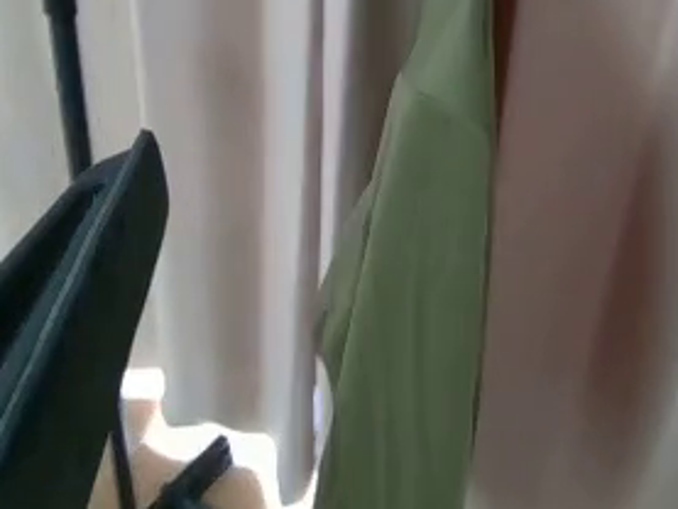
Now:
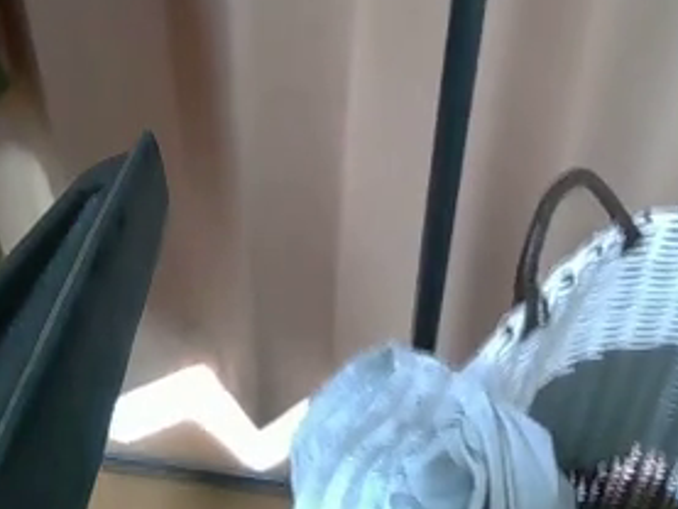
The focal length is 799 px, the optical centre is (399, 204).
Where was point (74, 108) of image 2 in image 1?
[497, 362]
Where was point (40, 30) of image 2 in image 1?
[495, 302]
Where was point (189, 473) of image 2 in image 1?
out of view
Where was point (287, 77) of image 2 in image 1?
out of view
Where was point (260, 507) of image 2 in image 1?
out of view
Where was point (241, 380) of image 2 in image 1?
out of view
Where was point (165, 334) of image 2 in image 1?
out of view
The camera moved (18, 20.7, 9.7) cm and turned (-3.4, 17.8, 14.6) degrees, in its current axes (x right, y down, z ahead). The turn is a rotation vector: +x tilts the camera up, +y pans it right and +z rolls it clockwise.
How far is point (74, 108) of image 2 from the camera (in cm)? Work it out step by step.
Match in image 1: (497, 362)
Lens distortion: small
With the camera's turn undone = (497, 362) rotated by (3.4, -17.8, -14.6) degrees = (280, 316)
Disparity in y = 316 - 108 = 208 px
Pixels from centre = 316 - 204 = 112 px
Depth = (focal length * move down - pixels from centre * move ahead) / disparity = (799 * 20.7 - 112 * 9.7) / 208 = (16539.3 - 1086.4) / 208 = 15452.9 / 208 = 74.3 cm
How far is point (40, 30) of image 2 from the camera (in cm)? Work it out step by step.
Match in image 1: (495, 302)
Lens distortion: small
With the camera's turn undone = (495, 302) rotated by (3.4, -17.8, -14.6) degrees = (263, 259)
Disparity in y = 259 - 30 = 229 px
Pixels from centre = 259 - 204 = 55 px
Depth = (focal length * move down - pixels from centre * move ahead) / disparity = (799 * 20.7 - 55 * 9.7) / 229 = (16539.3 - 533.5) / 229 = 16005.8 / 229 = 69.9 cm
